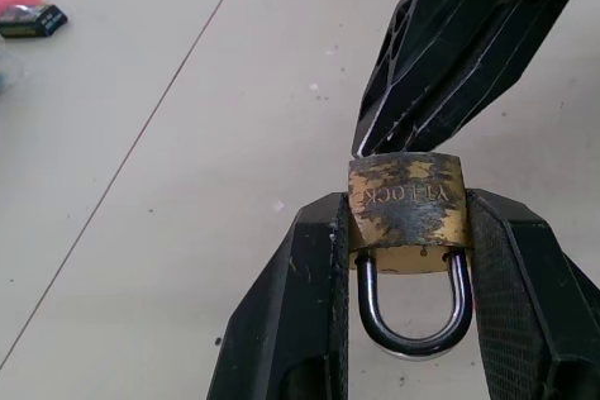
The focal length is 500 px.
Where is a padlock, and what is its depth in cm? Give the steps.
Pixel: (405, 195)
Endpoints: (406, 154), (415, 359)
Apparent span = √((415 - 406)² + (359 - 154)²) = 205 px
True span ≈ 3.7 cm
Distance from the camera = focal length × true span / apparent span = 500 × 3.7 / 205 = 9.0 cm
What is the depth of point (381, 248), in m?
0.088
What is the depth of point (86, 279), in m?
0.225
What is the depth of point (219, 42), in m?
0.353
